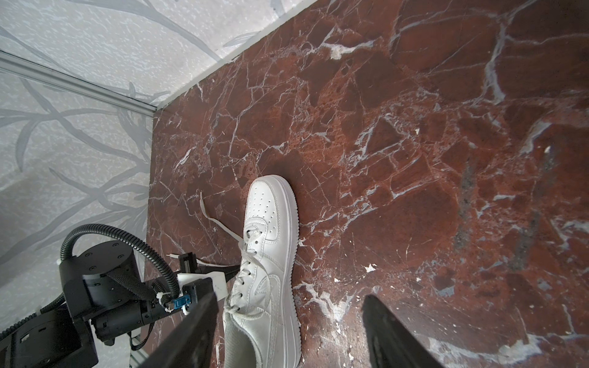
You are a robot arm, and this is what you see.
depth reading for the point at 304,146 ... 337 mm
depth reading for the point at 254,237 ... 284 mm
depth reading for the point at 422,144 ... 240 mm
